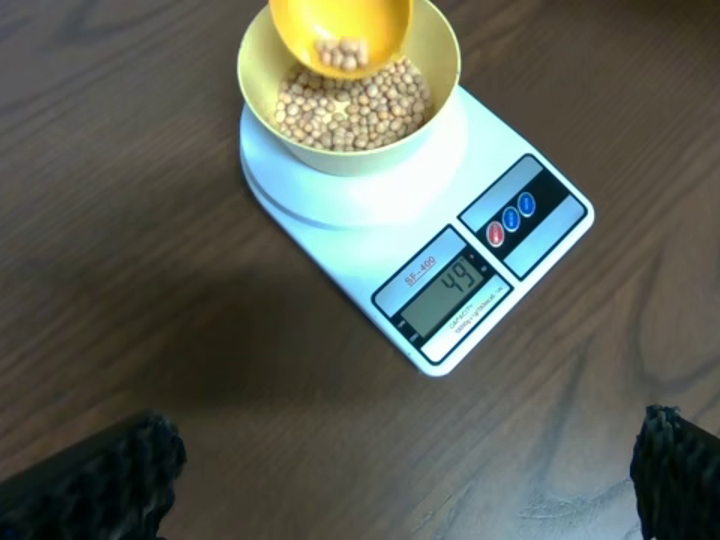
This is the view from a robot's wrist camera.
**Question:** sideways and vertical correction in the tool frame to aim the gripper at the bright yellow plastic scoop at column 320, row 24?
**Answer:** The sideways and vertical offset from the gripper's axis to the bright yellow plastic scoop at column 320, row 24 is 49 mm to the left and 76 mm up.

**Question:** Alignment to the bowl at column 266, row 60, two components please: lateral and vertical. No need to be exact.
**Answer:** 83 mm to the left and 58 mm up, roughly.

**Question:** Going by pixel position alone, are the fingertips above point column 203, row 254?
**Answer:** No.

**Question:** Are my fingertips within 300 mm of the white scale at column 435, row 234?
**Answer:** Yes

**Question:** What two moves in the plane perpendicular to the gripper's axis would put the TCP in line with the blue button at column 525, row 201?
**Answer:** The sideways and vertical offset from the gripper's axis to the blue button at column 525, row 201 is 71 mm to the right and 23 mm down.

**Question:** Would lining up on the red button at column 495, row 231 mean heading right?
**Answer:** Yes

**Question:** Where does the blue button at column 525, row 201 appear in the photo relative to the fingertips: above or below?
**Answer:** The blue button at column 525, row 201 appears above the fingertips in the photo.

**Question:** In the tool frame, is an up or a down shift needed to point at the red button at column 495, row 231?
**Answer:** In gripper coordinates, the vertical direction toward the red button at column 495, row 231 is down.

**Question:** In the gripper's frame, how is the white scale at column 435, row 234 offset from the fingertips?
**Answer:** Measured from the fingertips in gripper coordinates, the white scale at column 435, row 234 lies 15 mm to the right, 38 mm down and 203 mm forward.

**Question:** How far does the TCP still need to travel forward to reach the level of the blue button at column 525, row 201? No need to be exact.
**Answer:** 222 mm forward.

